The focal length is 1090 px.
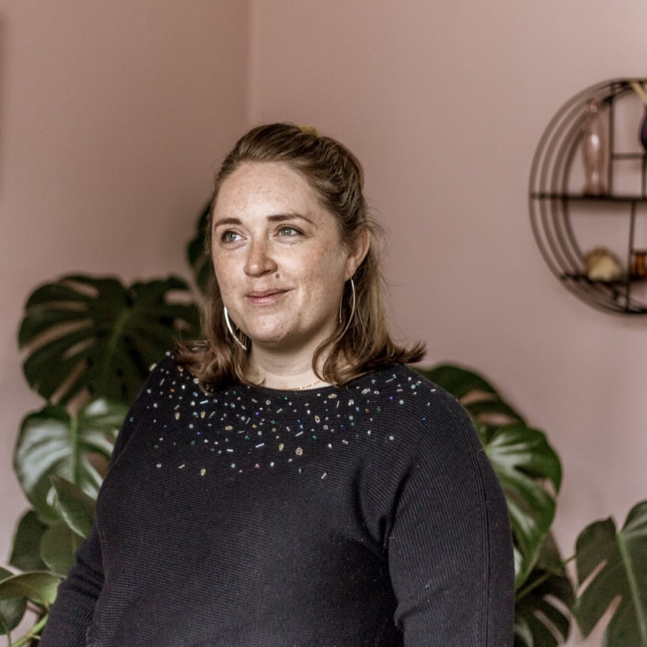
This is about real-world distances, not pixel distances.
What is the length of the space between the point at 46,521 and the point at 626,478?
1300 millimetres

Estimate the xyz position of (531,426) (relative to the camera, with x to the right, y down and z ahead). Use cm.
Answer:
(51, 25, 267)

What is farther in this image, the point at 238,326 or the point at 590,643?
the point at 590,643

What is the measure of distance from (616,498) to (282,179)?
144 centimetres

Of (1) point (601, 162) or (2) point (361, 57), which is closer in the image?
(1) point (601, 162)

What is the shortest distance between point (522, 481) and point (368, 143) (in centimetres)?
117

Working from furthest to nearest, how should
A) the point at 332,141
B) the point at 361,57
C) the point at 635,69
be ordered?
the point at 361,57
the point at 635,69
the point at 332,141

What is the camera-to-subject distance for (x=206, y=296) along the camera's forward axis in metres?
1.69

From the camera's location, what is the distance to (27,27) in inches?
104

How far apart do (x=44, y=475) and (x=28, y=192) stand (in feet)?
2.28

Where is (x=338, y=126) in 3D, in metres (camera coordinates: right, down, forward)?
(0.04, -0.55, 3.08)

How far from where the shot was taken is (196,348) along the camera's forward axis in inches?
64.3

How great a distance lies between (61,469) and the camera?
96.2 inches

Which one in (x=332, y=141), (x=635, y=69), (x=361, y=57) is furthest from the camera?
(x=361, y=57)

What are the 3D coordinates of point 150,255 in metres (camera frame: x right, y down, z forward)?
(-0.47, -0.19, 2.99)

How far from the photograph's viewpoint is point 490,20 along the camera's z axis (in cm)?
269

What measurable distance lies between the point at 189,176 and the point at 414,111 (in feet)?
2.17

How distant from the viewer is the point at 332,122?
3.09 meters

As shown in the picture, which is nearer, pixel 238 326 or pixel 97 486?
pixel 238 326

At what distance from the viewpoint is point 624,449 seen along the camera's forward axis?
2493 mm

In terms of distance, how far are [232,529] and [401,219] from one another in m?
1.68

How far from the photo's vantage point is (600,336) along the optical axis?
8.28 feet

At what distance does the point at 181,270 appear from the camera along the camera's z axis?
309 cm
